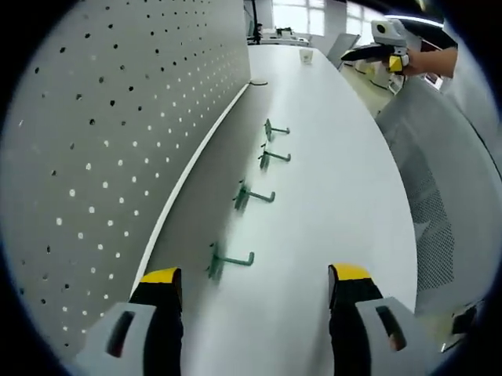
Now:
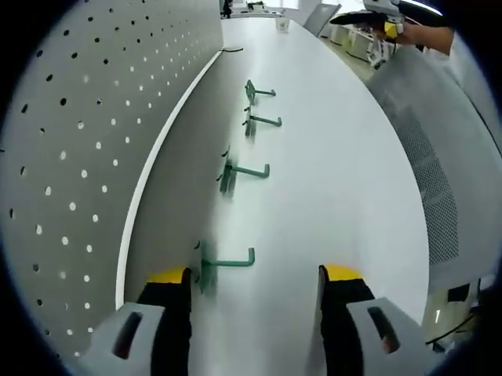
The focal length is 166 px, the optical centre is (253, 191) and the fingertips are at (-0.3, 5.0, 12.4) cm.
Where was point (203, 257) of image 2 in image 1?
[215, 253]
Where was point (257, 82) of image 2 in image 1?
[276, 119]
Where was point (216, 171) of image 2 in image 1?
[233, 192]
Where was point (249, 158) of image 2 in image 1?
[261, 185]
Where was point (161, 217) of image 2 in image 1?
[185, 220]
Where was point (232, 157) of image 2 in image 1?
[247, 184]
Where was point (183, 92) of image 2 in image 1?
[212, 124]
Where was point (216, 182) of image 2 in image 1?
[232, 201]
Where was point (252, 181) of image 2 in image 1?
[261, 203]
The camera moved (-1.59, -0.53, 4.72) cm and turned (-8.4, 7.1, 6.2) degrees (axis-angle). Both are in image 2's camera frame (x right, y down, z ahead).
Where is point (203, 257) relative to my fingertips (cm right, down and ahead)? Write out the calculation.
Match in image 1: (215, 253)
Lens distortion: small
Corrected for the turn = (215, 253) rotated by (8.4, -7.1, -6.2) degrees = (201, 233)
Parallax in y = 233 - 257 = -24 px
Pixels from centre = 233 - 191 = 42 px
Depth = (focal length × move down - pixels from centre × move ahead) / parallax = (166 × (-0.53) - 42 × 4.72) / (-24) = (-87.98 - 198.24) / (-24) = -286.22 / (-24) = 11.9 cm
Right of the camera ≈ -4.0 cm
Down from the camera ≈ 5.1 cm
From the fingertips = (right, down, depth) - fingertips = (-4.0, 5.1, 11.9) - (-0.3, 5.0, 12.4) = (-3.7, 0.1, -0.5) cm
Between the fingers? maybe
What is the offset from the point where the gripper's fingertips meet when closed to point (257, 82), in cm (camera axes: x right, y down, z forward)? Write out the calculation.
Match in image 1: (276, 119)
Lens distortion: too large to triangulate
Depth by eye ≈ 23.3 cm
Right of the camera ≈ 0.7 cm
Down from the camera ≈ -18.2 cm
From the fingertips = (right, down, depth) - fingertips = (0.7, -18.2, 23.3) - (-0.3, 5.0, 12.4) = (1.0, -23.2, 10.9) cm
Between the fingers? no
